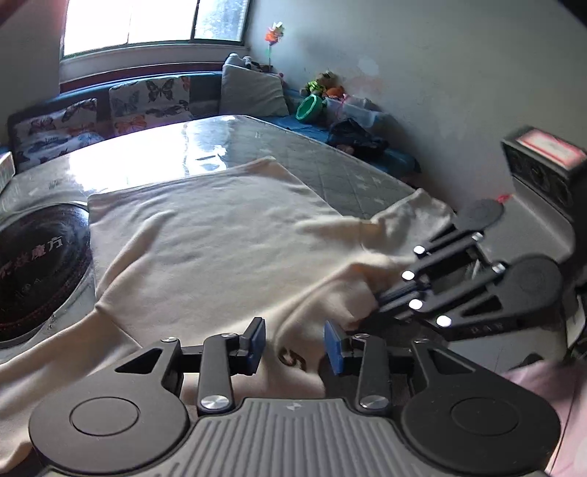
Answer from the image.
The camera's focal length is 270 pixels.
Could you work out the distance between pixel [382, 344] and the cream long-sleeved shirt at [213, 235]? (Unit: inches) Digits only.
=> 8.5
Between the cream long-sleeved shirt at [213, 235] and pixel [307, 76], which is further from where the shot was taken?
=> pixel [307, 76]
Estimate the distance from the camera to pixel [455, 265]. (Unit: inches) Digits only.
=> 7.0
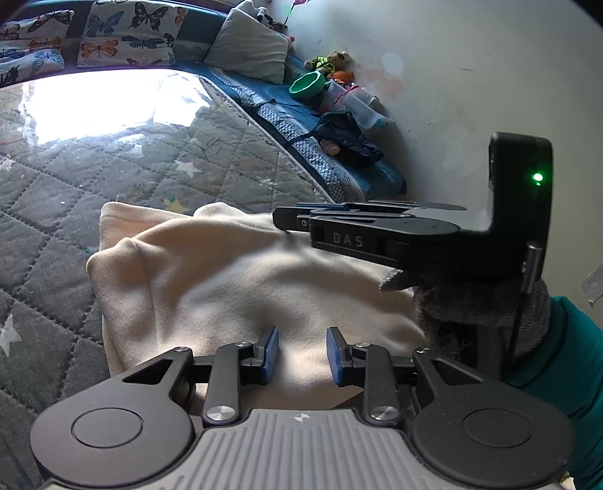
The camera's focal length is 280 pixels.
Could you work out the distance between pixel [301, 222] and the cream fleece garment at [241, 279]? (Unit: inches) Digits only.
=> 2.4
Between the cream fleece garment at [241, 279] and pixel [299, 250], which is further from where the shot was taken?
=> pixel [299, 250]
Estimate the distance from the camera to the grey quilted table at [75, 181]. (Unit: inches) Digits only.
=> 6.6
